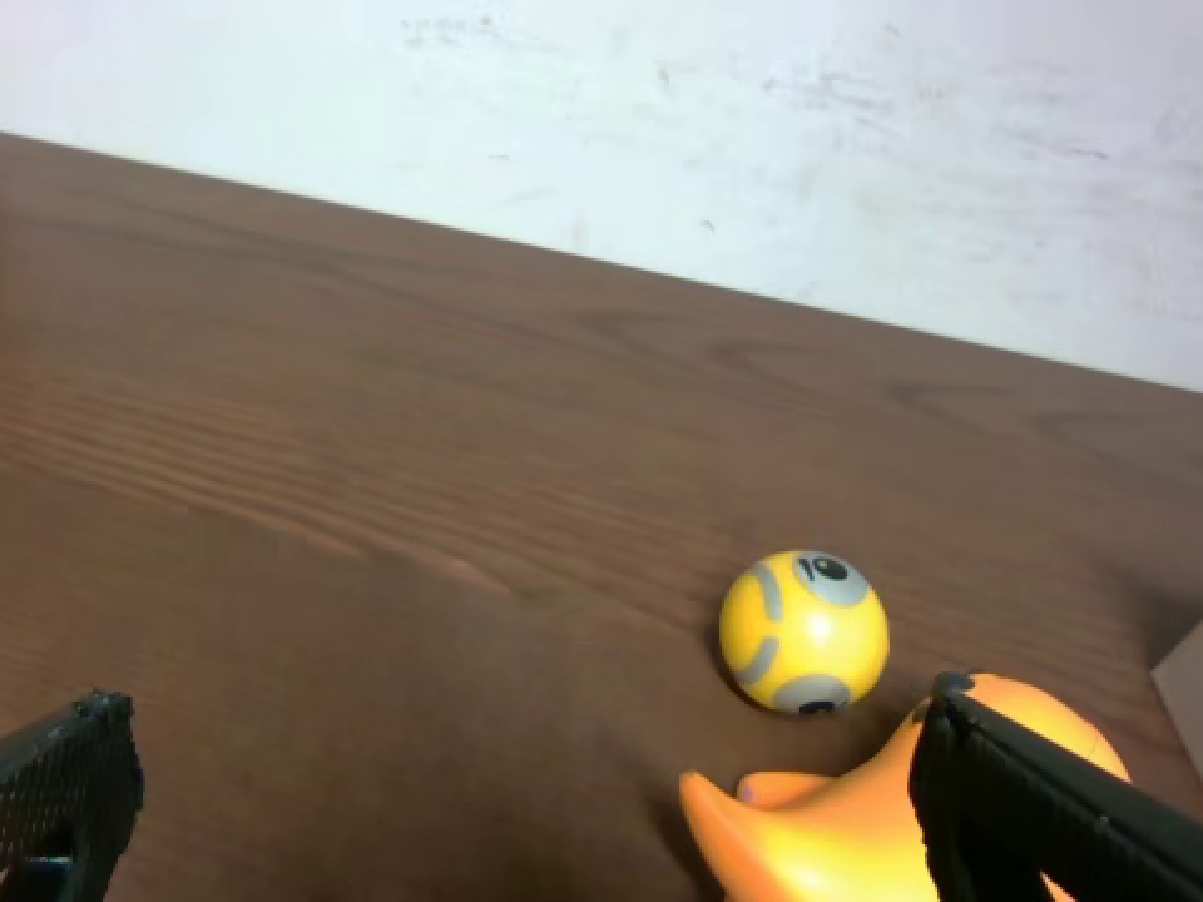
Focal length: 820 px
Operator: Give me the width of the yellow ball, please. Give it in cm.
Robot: It's about 5.6 cm across.
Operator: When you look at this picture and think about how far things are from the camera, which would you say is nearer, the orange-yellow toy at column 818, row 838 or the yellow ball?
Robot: The closer one is the orange-yellow toy.
